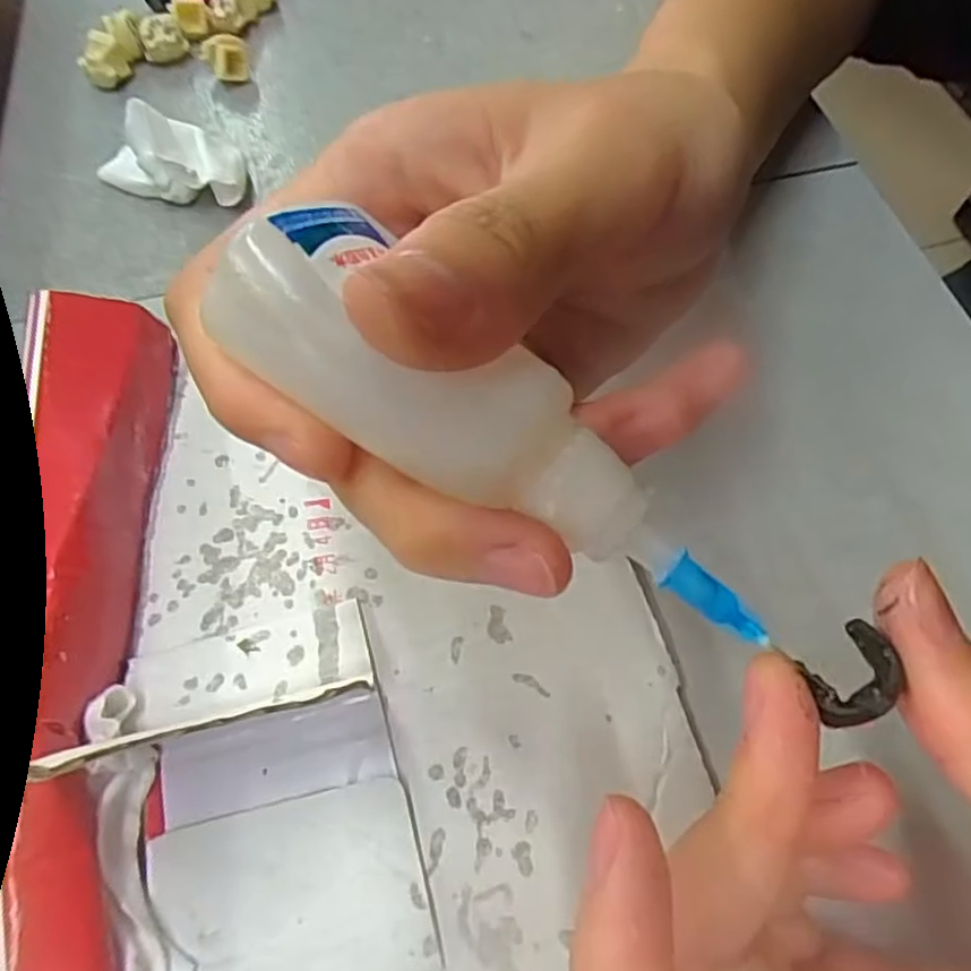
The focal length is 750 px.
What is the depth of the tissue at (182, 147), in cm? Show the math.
Opposite edges: (125, 142), (248, 195)
True span ~ 4.2 cm
Span in pixels = sqrt((248 - 125)**2 + (195 - 142)**2) = 134 px
Depth = focal length * true span / span in pixels = 750 * 4.2 / 134 = 23.5 cm
